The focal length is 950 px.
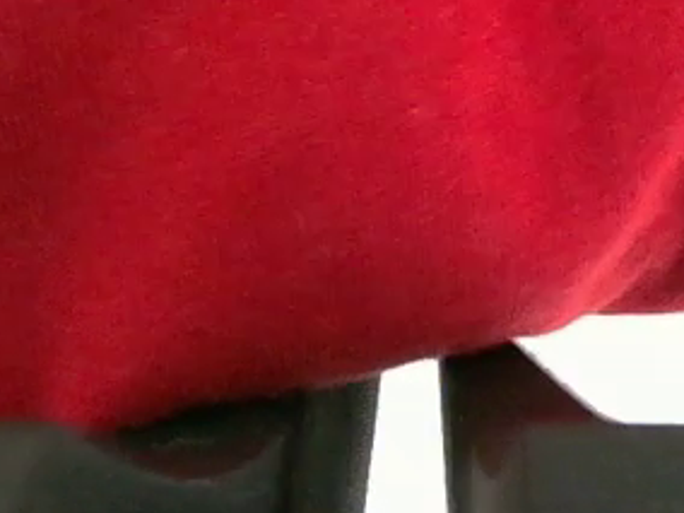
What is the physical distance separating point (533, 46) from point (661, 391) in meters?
0.100

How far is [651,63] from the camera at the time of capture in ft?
0.311

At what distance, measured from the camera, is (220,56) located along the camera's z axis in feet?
0.292

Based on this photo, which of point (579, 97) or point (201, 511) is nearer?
point (201, 511)

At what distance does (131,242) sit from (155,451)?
0.022 m

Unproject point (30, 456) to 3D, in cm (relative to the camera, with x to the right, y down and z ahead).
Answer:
(-1.1, 0.7, 3.6)

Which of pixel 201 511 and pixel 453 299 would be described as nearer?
pixel 201 511

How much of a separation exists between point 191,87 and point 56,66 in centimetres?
1.2

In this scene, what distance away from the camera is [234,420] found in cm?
8.6

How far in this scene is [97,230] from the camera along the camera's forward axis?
9.3 centimetres

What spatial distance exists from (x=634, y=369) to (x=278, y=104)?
0.343 feet

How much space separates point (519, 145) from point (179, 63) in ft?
0.112

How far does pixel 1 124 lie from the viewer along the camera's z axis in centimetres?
8.9

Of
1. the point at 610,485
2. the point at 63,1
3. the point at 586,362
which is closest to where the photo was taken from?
the point at 610,485

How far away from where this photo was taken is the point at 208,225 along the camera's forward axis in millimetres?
92

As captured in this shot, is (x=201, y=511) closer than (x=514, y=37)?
Yes

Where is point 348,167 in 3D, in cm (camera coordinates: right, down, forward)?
(0.1, -0.9, 9.1)

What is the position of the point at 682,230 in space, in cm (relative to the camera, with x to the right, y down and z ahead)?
(3.9, -0.3, 10.6)

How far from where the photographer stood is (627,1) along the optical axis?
0.305 ft

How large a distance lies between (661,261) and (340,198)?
4.2 centimetres

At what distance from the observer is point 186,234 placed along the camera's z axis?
0.092 meters

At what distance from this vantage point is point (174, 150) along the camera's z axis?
0.091 meters

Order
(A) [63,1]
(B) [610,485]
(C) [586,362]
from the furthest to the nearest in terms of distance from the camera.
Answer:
(C) [586,362], (A) [63,1], (B) [610,485]
